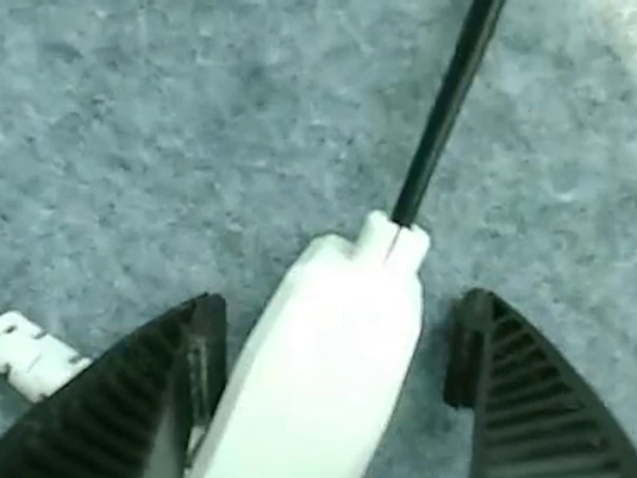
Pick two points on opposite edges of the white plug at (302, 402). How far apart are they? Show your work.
True size ≈ 2.2 cm
Opposite edges: (232, 372), (381, 437)
Apparent size = √((381 - 232)² + (437 - 372)²) = 163 px
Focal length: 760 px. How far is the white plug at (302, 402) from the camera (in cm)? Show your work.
Depth = focal length × true size / apparent size = 760 × 2.2 / 163 = 10.3 cm
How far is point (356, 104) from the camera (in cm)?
12.0
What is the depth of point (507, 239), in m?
0.122
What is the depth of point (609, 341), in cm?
12.4
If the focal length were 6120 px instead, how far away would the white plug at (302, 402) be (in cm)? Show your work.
Depth = focal length × true size / apparent size = 6120 × 2.2 / 163 = 82.6 cm
